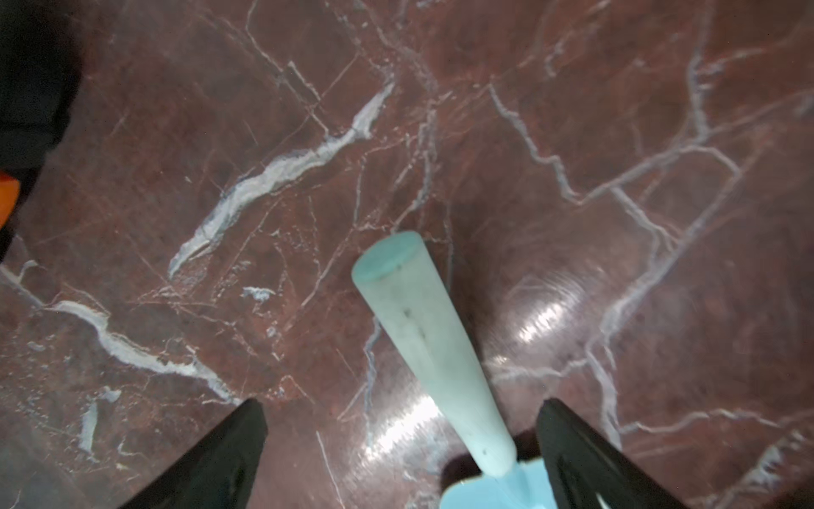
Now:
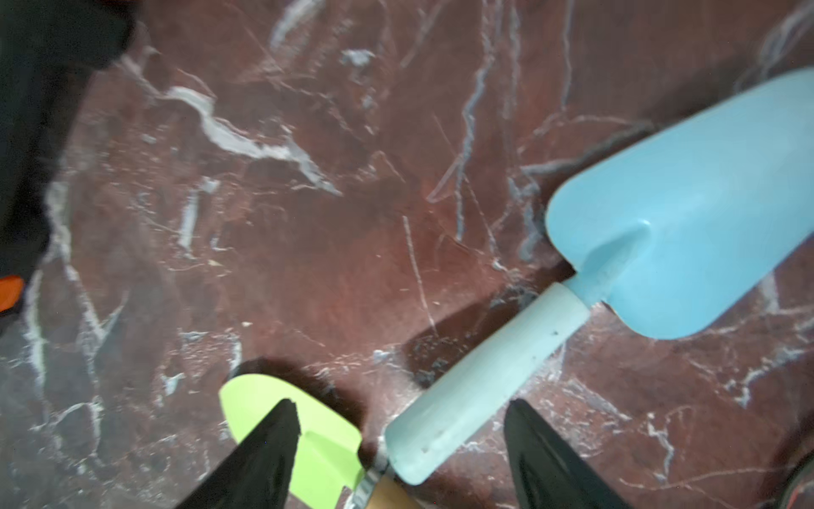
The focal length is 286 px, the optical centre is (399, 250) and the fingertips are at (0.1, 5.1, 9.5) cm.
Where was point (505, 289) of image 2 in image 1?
[416, 496]
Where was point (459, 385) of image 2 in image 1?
out of view
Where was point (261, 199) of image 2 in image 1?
[169, 411]
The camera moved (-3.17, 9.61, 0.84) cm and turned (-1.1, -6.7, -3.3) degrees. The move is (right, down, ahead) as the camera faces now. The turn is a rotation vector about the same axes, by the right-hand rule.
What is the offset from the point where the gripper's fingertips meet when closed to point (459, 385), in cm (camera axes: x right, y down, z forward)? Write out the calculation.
Same point in image 1: out of view, so can't triangulate
Depth by eye ≈ 12.3 cm
Right of the camera ≈ 2.6 cm
Down from the camera ≈ 5.4 cm
From the fingertips = (right, down, depth) − fingertips = (2.6, 5.4, 12.3) − (0.1, 5.1, 9.5) = (2.5, 0.3, 2.8) cm
Between the fingers? no
